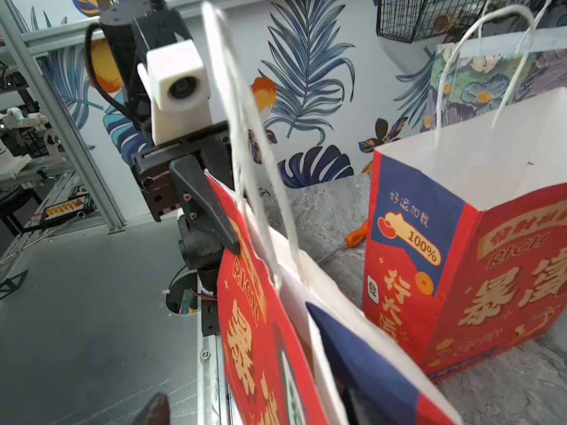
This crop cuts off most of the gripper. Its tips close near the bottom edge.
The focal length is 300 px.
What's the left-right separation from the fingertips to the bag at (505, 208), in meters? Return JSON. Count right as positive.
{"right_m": 0.170}
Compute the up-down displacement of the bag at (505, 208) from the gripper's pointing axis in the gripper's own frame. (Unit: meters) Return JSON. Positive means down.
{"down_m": -0.015}
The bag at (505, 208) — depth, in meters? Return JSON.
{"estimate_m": 0.205}
